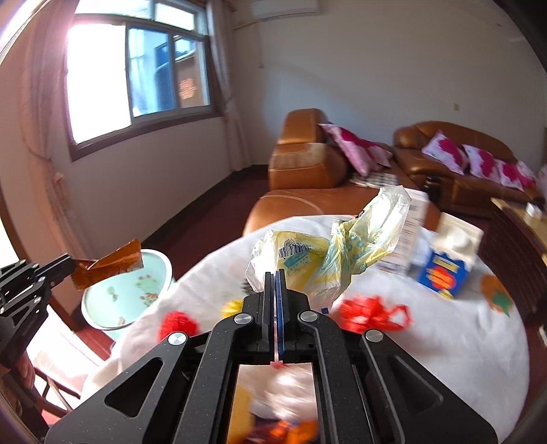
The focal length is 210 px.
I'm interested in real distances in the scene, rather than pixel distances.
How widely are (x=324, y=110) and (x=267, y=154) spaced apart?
37.25 inches

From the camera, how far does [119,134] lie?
1.06m

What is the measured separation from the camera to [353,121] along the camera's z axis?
7.226 ft

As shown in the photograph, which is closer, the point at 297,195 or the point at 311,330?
the point at 311,330

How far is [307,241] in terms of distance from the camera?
5.39 inches

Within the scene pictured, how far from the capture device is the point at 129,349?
18.0 centimetres

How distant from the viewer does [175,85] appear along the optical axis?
1.51m

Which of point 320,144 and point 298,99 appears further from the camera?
point 298,99

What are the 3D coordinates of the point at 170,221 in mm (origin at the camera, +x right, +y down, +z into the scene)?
(-858, -19, 1677)

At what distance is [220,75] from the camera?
196.4 centimetres

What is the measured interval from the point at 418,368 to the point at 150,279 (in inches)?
21.16

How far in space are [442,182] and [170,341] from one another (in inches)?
80.31

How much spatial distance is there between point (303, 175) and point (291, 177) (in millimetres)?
69

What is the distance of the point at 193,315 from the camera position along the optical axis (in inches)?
9.91

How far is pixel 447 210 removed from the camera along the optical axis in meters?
1.42

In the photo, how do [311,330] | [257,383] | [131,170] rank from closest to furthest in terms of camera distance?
[311,330], [257,383], [131,170]

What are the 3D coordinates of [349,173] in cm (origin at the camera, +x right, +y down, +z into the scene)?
(54.9, -35.1, 135.9)
